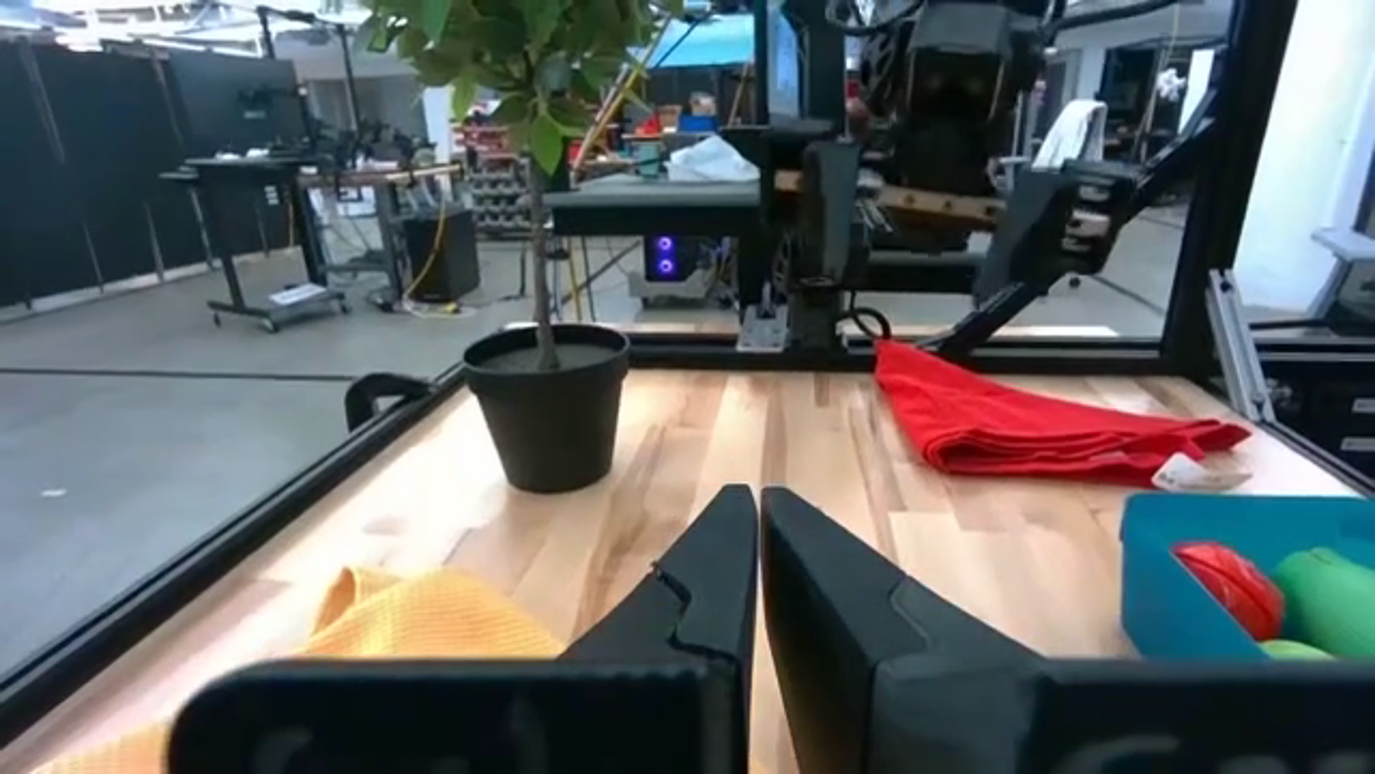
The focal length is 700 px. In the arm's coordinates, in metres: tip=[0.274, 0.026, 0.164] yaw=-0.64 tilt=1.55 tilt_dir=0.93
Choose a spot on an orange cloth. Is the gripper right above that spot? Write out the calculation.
Orange cloth: at (432, 615)
Spot straight below the gripper: below the image
Error right in the image ≈ -0.142 m
Error up in the image ≈ 0.177 m
Image right, in the arm's axes = (cos(yaw), sin(yaw)) = (cos(-0.64), sin(-0.64)) = (0.802, -0.597)
Image up, in the arm's axes = (-sin(yaw), cos(yaw)) = (0.597, 0.802)
Move = error right × image right + error up × image up = -0.142 × (0.802, -0.597) + 0.177 × (0.597, 0.802) = (-0.008, 0.227) m
Target = tip + move = (0.274, 0.026) + (-0.008, 0.227) = (0.266, 0.253) m
Distance to move = √((-0.008)² + 0.227²) = 0.227 m
Lined up (within 0.02 m)? 0.227 ≥ 0.02, so no
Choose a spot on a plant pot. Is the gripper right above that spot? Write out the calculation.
Plant pot: at (551, 409)
Spot straight below the gripper: below the image
Error right in the image ≈ -0.115 m
Error up in the image ≈ 0.350 m
Image right, in the arm's axes = (cos(yaw), sin(yaw)) = (cos(-0.64), sin(-0.64)) = (0.802, -0.597)
Image up, in the arm's axes = (-sin(yaw), cos(yaw)) = (0.597, 0.802)
Move = error right × image right + error up × image up = -0.115 × (0.802, -0.597) + 0.350 × (0.597, 0.802) = (0.117, 0.349) m
Target = tip + move = (0.274, 0.026) + (0.117, 0.349) = (0.391, 0.375) m
Distance to move = √(0.117² + 0.349²) = 0.368 m
Lined up (within 0.02 m)? 0.368 ≥ 0.02, so no
